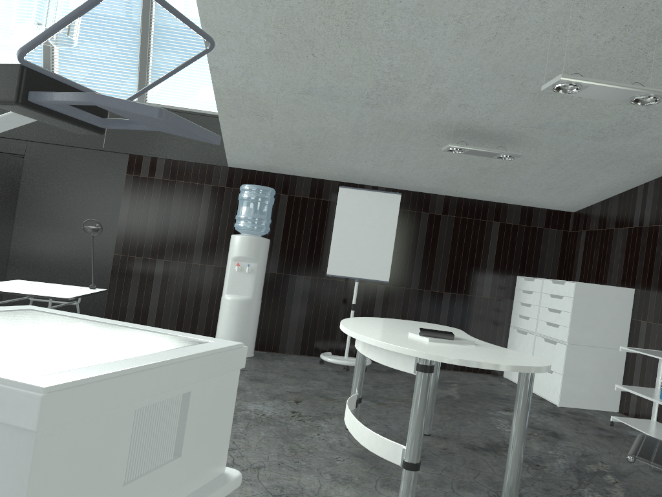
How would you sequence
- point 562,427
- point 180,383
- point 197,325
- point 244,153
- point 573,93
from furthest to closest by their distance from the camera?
point 197,325
point 244,153
point 562,427
point 573,93
point 180,383

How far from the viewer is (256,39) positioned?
3627 millimetres

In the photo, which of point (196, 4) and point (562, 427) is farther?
point (196, 4)

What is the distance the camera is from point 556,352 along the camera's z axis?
5.47 metres

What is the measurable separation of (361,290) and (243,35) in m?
3.49

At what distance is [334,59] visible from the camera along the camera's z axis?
3.77 m

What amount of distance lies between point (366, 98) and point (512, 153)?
1300mm

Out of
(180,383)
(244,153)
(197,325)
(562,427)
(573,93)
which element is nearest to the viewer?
(180,383)

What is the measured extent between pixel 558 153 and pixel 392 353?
9.76ft

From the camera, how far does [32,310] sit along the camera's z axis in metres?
1.23

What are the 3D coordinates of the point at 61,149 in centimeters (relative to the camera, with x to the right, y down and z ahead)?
(-290, -106, 618)

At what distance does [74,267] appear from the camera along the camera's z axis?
6168 millimetres

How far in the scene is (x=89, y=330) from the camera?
1.08 m

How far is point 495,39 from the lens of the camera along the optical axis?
3.36 meters

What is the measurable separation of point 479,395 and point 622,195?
2502 millimetres

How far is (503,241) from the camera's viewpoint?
6.62 metres

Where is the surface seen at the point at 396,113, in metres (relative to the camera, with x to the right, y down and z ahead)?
(0.51, -1.06, 4.50)

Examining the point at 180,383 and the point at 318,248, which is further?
the point at 318,248

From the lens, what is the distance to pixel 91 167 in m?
6.20

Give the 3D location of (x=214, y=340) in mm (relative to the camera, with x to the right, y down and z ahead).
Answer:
(-229, 180, 1125)

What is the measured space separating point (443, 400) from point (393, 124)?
242 cm

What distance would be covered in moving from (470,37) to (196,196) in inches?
149

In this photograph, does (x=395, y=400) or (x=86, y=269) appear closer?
(x=395, y=400)
